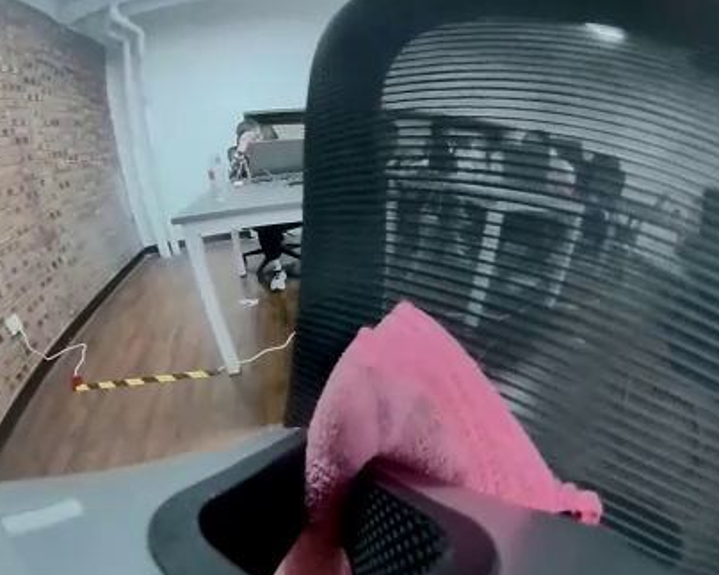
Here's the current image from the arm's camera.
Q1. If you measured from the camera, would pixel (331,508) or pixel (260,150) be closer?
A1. pixel (331,508)

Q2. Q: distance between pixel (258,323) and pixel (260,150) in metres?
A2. 1.01

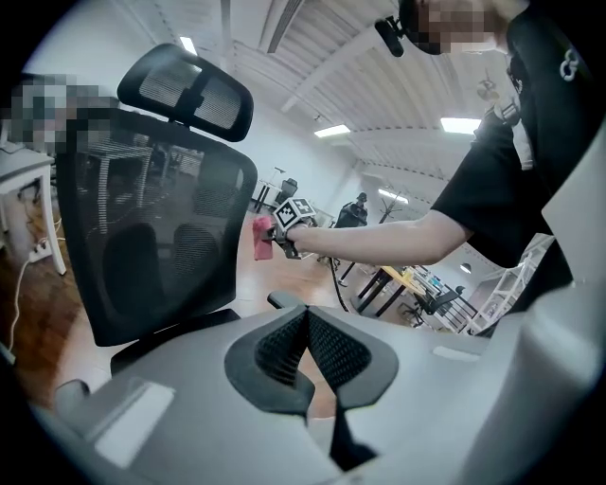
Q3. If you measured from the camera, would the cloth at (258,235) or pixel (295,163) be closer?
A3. cloth at (258,235)

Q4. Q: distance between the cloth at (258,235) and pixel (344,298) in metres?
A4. 1.78

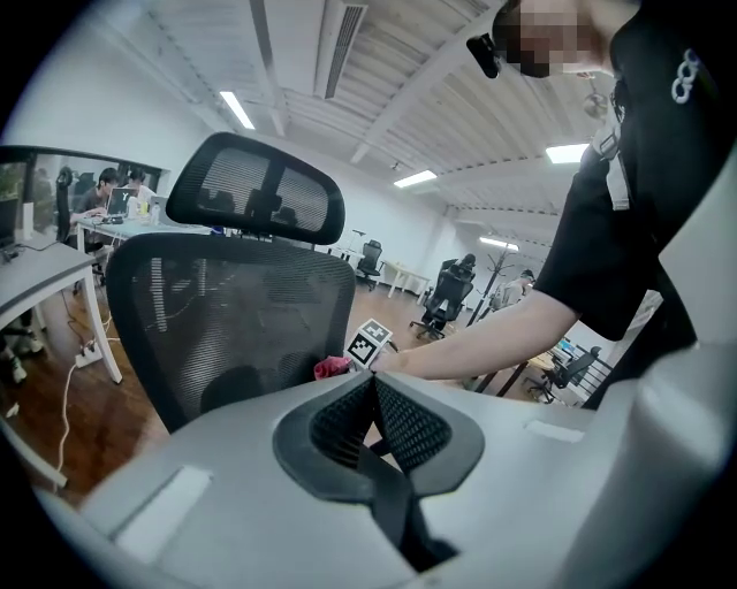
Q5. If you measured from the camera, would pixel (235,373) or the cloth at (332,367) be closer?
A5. pixel (235,373)

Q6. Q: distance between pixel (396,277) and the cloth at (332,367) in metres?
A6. 3.76

